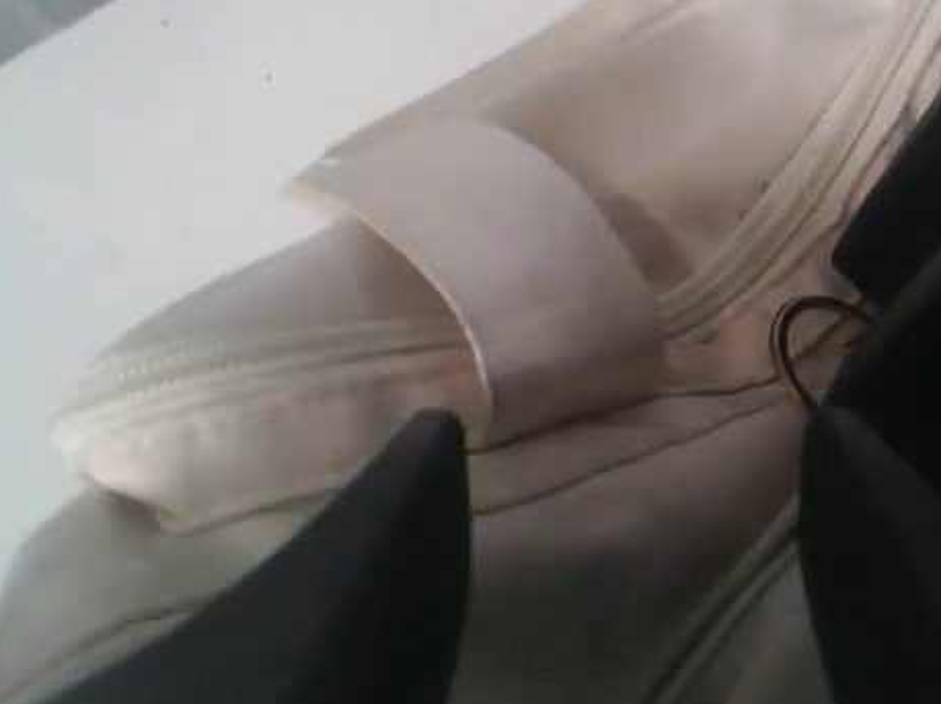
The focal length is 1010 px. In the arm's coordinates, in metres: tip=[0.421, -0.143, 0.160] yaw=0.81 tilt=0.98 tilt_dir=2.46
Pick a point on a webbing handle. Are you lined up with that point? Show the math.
Webbing handle: pixel (549, 278)
Going straight down, the gripper lands at: (694, 700)
Error right in the image ≈ -0.013 m
Error up in the image ≈ 0.036 m
Image right, in the arm's axes = (cos(yaw), sin(yaw)) = (cos(0.81), sin(0.81)) = (0.689, 0.724)
Image up, in the arm's axes = (-sin(yaw), cos(yaw)) = (-0.724, 0.689)
Move = error right * image right + error up * image up = -0.013 * (0.689, 0.724) + 0.036 * (-0.724, 0.689) = (-0.035, 0.015) m
Target = tip + move = (0.421, -0.143) + (-0.035, 0.015) = (0.386, -0.128) m
Length of the move = sqrt((-0.035)^2 + 0.015^2) = 0.038 m
Lined up (within 0.02 m)? 0.038 >= 0.02, so no
